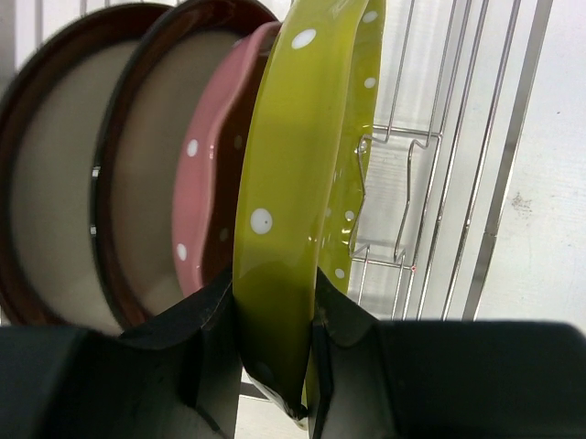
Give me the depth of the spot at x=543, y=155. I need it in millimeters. Approx. 293 mm
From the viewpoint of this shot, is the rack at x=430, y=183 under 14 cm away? No
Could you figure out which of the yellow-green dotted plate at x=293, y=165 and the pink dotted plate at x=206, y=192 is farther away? The pink dotted plate
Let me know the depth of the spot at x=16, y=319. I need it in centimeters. Approx. 14.7 cm
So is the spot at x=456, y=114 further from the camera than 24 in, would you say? No
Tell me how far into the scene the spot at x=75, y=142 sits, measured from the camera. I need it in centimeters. Approx. 15.4 cm
